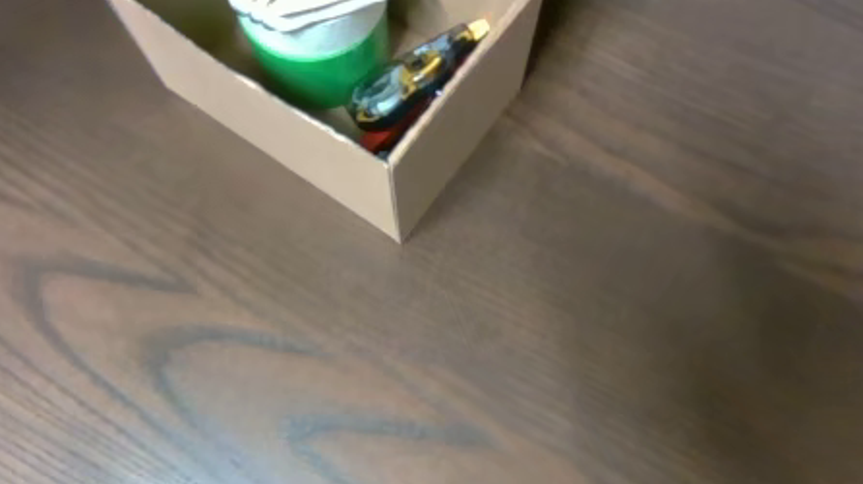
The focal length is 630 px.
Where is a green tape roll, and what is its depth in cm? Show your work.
Pixel: (318, 59)
Edges: (262, 65), (387, 53)
Apparent size = sqrt((387 - 262)^2 + (65 - 53)^2) = 126 px
Actual size ≈ 7.6 cm
Depth = focal length * actual size / apparent size = 630 * 7.6 / 126 = 38.0 cm
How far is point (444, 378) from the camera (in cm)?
36.7
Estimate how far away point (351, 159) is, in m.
0.310
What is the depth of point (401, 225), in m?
0.366
